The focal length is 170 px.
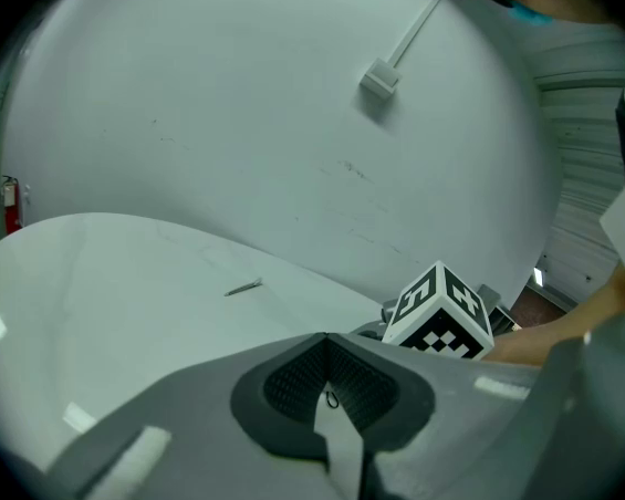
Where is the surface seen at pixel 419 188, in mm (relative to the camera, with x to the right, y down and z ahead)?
(329, -192, 440)

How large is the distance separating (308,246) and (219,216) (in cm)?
25.8

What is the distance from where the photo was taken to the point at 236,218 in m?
0.427

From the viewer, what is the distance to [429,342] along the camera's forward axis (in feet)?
0.291

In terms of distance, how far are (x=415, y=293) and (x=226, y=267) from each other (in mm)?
335

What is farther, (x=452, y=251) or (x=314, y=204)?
(x=452, y=251)

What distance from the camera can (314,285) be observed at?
43.6 cm

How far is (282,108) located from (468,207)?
27.93 inches

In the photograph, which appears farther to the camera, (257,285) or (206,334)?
(257,285)

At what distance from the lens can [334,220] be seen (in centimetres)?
45.5

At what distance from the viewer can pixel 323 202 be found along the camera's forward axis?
43.5 cm

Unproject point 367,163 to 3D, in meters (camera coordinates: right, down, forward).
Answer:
(0.146, -0.235, 0.404)

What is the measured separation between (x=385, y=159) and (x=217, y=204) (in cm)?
47.1

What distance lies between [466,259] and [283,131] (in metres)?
0.848

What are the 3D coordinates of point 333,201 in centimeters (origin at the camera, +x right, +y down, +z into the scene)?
(5.6, -13.0, 43.6)

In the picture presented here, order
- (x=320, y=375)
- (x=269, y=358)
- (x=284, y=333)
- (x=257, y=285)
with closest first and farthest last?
(x=269, y=358) < (x=320, y=375) < (x=284, y=333) < (x=257, y=285)

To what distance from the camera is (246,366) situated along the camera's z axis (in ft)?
0.209

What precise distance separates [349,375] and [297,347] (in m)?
0.033

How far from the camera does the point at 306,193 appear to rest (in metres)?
0.422

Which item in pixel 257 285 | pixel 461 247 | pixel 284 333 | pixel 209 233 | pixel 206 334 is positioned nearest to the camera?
pixel 206 334

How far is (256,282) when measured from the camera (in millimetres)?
332

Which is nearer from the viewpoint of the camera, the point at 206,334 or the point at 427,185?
the point at 206,334

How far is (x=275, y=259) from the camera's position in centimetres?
46.6
